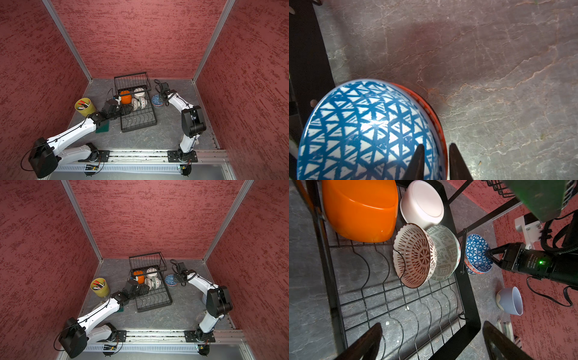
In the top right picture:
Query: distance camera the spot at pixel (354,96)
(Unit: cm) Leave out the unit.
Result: 11.0
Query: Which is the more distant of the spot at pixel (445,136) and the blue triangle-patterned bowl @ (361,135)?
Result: spot at pixel (445,136)
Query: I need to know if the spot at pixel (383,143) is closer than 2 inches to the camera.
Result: No
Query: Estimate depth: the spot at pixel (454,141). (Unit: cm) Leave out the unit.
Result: 18.8
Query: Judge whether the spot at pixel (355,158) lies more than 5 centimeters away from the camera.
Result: Yes
